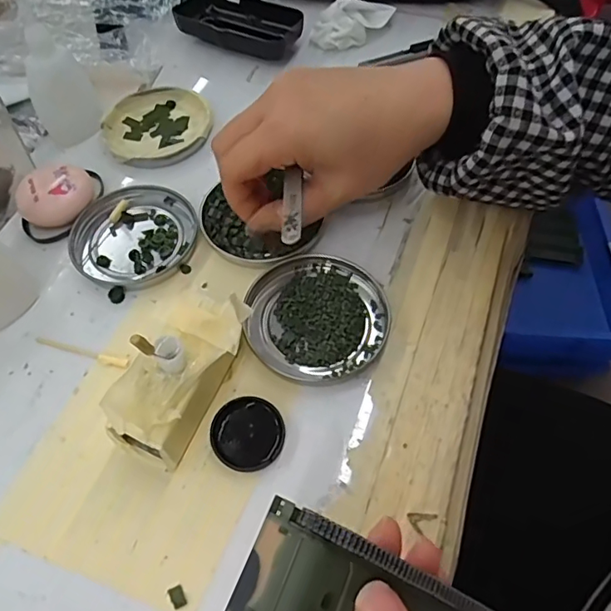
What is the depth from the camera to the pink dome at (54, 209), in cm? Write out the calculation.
Edge pixels: (15, 193), (103, 193)
True span parallel to the image plane ≈ 5.8 cm
Span in pixels = 103 - 15 = 88 px
Focal length ≈ 530 px
Distance from the camera = focal length · true span / span in pixels = 530 · 5.8 / 88 = 34.9 cm
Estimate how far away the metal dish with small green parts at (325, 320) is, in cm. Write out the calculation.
Edge pixels: (242, 324), (390, 324)
True span parallel to the image plane ≈ 8.2 cm
Span in pixels = 390 - 242 = 148 px
Distance from the camera = focal length · true span / span in pixels = 530 · 8.2 / 148 = 29.4 cm
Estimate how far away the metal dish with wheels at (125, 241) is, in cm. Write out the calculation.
Edge pixels: (68, 237), (197, 237)
True span parallel to the image plane ≈ 8.2 cm
Span in pixels = 197 - 68 = 129 px
Distance from the camera = focal length · true span / span in pixels = 530 · 8.2 / 129 = 33.7 cm
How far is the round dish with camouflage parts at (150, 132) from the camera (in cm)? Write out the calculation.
Edge pixels: (101, 126), (213, 126)
True span parallel to the image plane ≈ 8.4 cm
Span in pixels = 213 - 101 = 112 px
Distance from the camera = focal length · true span / span in pixels = 530 · 8.4 / 112 = 39.8 cm
